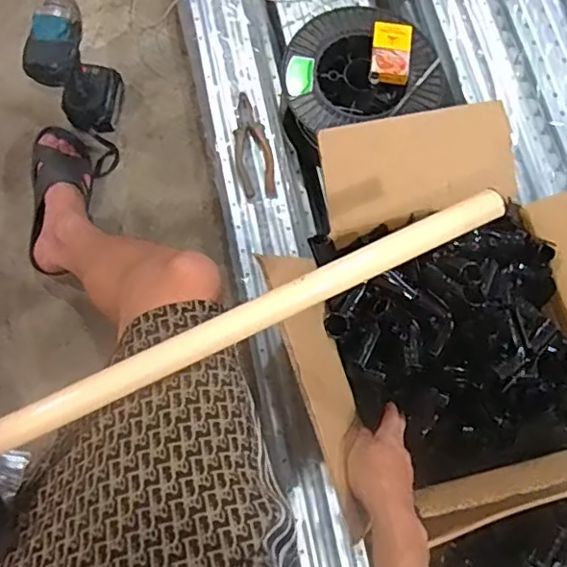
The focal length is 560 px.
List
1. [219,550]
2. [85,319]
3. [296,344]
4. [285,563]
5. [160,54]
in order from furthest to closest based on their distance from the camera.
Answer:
1. [160,54]
2. [85,319]
3. [296,344]
4. [285,563]
5. [219,550]

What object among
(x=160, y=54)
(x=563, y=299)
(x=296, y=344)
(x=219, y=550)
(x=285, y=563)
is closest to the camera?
(x=219, y=550)

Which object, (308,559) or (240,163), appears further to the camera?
(240,163)

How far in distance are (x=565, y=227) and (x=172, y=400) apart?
0.55m

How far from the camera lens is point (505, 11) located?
96.9 cm

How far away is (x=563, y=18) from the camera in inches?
38.11

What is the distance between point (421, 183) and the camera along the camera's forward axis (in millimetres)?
734

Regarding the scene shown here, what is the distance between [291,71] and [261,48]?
13.9 cm

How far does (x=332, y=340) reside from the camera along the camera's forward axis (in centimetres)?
69.9

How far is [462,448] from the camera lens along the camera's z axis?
2.184ft

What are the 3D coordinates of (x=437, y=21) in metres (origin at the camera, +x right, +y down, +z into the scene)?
(0.254, -0.431, 0.885)

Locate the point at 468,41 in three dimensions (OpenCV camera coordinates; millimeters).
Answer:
(300, -391, 873)

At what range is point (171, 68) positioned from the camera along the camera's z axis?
3.334ft

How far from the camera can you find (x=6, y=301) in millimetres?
918

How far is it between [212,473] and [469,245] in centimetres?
44.9

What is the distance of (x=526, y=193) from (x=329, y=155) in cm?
32.6

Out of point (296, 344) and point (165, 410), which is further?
point (296, 344)

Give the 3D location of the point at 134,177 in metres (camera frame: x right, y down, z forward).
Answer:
(-0.263, -0.188, 0.984)

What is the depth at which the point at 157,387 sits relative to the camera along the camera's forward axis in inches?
18.95

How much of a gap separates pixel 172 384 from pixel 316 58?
1.867 ft

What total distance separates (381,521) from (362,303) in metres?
0.26

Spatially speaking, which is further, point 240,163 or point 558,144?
point 558,144

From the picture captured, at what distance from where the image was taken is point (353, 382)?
0.70 metres
